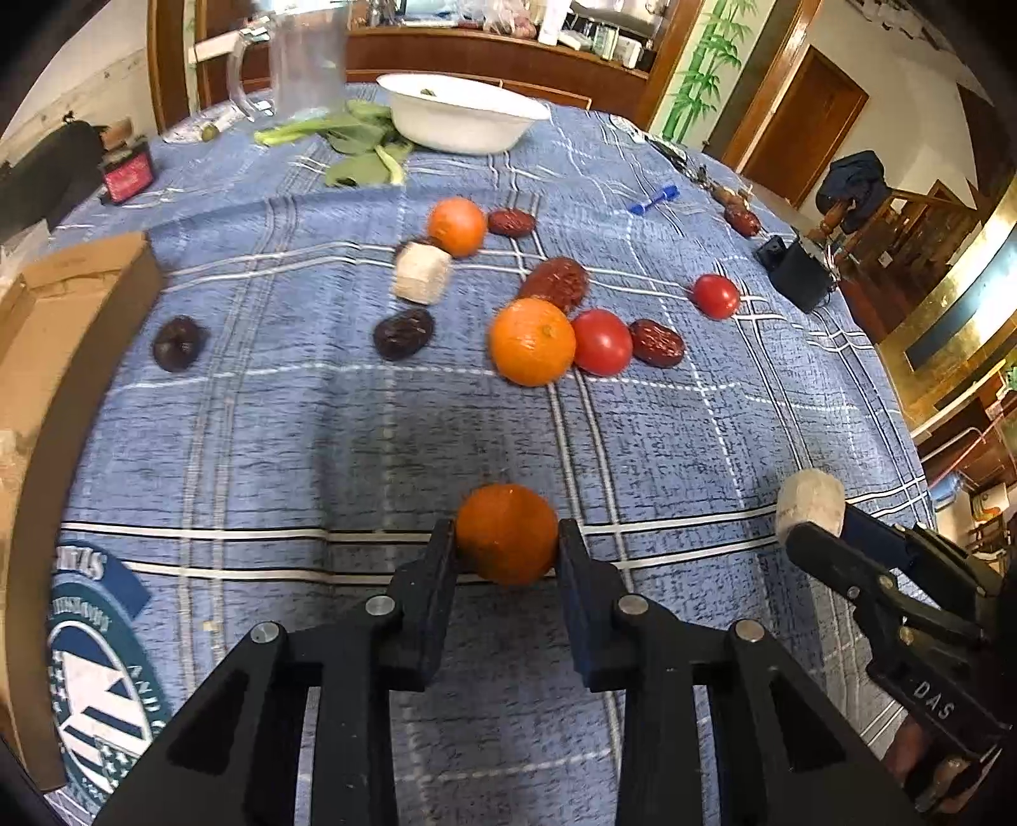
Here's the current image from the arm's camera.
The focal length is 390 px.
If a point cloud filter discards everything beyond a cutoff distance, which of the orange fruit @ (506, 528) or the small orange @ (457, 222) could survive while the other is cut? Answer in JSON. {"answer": "the orange fruit"}
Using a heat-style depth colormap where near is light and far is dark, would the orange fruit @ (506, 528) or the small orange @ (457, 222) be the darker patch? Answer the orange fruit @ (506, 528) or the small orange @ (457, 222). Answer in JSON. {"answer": "the small orange"}
